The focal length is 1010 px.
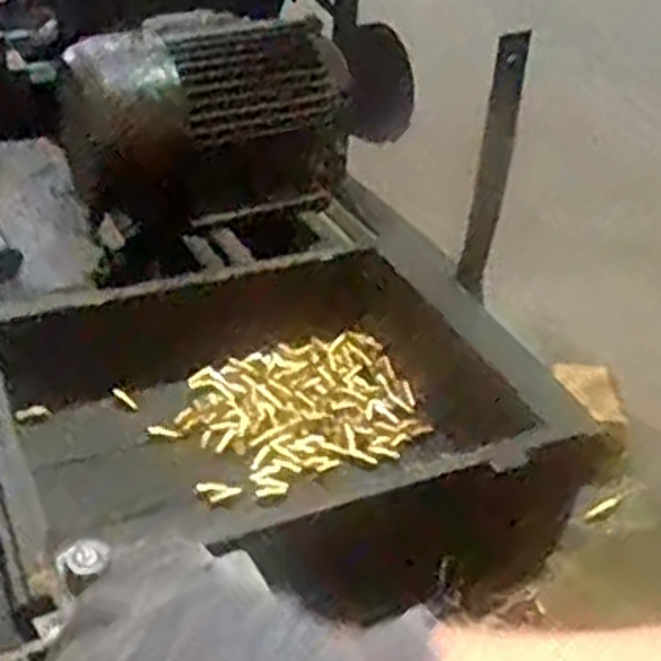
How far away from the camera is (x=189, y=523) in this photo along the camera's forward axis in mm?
789

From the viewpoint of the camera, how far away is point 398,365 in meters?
0.947

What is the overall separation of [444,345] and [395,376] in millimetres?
53

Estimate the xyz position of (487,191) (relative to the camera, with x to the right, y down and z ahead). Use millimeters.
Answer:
(154, -137, 999)

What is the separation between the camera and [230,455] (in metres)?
0.837

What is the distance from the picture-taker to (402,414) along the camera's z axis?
2.918ft

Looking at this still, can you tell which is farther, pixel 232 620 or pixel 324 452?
pixel 324 452

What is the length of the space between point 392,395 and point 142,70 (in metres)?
0.376

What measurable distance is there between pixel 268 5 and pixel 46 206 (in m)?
0.523

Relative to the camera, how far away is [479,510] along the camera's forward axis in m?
0.777

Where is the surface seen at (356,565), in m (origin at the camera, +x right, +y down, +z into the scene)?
(0.020, 0.180, 0.787)

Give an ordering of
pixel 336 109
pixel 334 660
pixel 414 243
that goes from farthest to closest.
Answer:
pixel 414 243 > pixel 336 109 > pixel 334 660

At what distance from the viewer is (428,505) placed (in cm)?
78.5

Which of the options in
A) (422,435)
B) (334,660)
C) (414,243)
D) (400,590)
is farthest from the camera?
(414,243)

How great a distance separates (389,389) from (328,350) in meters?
0.071

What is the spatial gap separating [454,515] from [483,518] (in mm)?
22

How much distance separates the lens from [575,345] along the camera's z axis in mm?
2579

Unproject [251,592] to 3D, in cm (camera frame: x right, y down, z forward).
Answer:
(-4.1, 13.6, 53.1)

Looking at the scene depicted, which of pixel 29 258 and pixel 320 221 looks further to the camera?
pixel 320 221

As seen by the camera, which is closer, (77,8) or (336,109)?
(336,109)

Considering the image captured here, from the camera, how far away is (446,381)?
3.069 feet

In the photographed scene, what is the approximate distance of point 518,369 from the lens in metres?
1.049

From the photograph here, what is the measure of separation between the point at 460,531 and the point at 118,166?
470 mm
